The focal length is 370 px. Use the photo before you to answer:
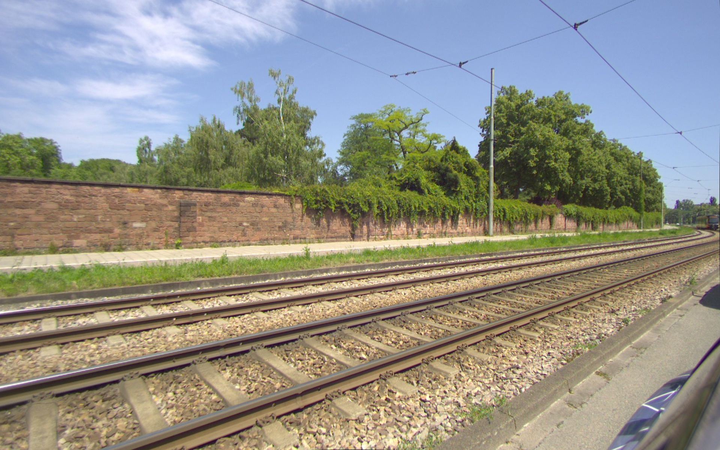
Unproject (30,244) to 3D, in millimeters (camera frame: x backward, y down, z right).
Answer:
(-10459, 636, -9130)

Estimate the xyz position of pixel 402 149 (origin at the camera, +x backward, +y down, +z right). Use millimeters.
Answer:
(-42079, -7749, 5337)

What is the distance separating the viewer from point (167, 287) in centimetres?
729

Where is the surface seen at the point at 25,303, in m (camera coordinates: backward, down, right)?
(-5.92, 1.27, -5.24)

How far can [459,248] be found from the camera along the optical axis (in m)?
14.7

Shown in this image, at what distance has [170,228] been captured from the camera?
12813 millimetres

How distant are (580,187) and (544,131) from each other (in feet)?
41.6

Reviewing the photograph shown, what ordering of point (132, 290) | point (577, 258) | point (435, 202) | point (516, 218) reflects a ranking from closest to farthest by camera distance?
point (132, 290) < point (577, 258) < point (435, 202) < point (516, 218)

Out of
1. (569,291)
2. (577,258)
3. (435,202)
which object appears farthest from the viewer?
(435,202)

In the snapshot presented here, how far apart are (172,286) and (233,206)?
7.15m

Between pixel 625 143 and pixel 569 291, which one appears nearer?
pixel 569 291

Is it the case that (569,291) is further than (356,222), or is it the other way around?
(356,222)

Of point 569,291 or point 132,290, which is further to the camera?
point 569,291

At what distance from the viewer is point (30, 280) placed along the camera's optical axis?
21.6ft

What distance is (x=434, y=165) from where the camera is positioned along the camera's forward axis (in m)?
24.8

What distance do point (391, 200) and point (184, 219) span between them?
1014cm

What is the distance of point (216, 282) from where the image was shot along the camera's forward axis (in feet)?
26.0

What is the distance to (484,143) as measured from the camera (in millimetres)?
49955

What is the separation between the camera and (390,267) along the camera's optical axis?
36.8 ft

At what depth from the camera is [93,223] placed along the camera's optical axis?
1140 cm

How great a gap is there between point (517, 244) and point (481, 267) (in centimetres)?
622

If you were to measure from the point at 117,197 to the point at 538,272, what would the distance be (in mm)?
13172

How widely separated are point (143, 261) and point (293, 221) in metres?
6.90
